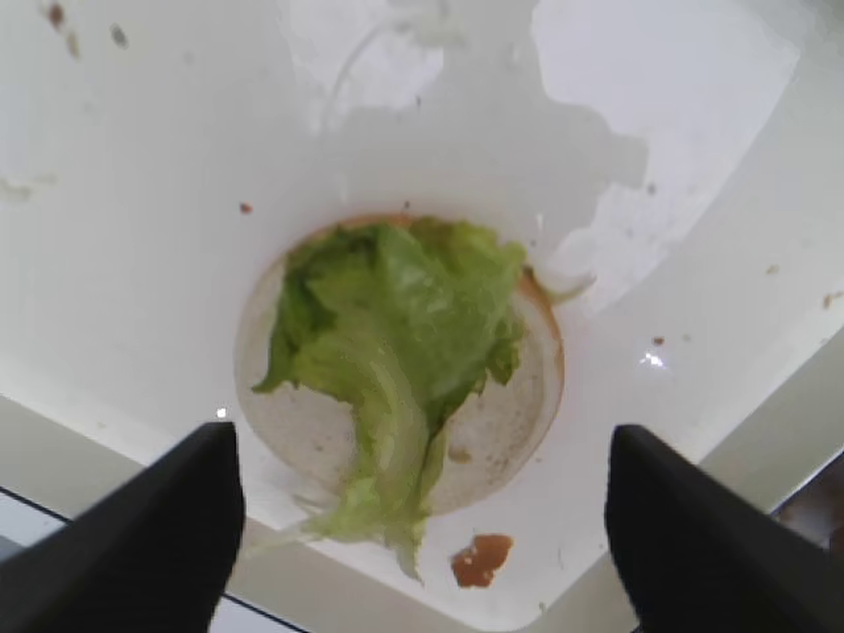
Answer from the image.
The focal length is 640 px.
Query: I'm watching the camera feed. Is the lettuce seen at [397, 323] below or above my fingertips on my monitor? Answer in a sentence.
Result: In the image, the lettuce seen at [397, 323] is above the fingertips.
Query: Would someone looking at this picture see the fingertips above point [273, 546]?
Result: Yes.
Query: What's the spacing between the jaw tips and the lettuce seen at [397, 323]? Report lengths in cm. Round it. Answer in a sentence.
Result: Distance is 4 centimeters.
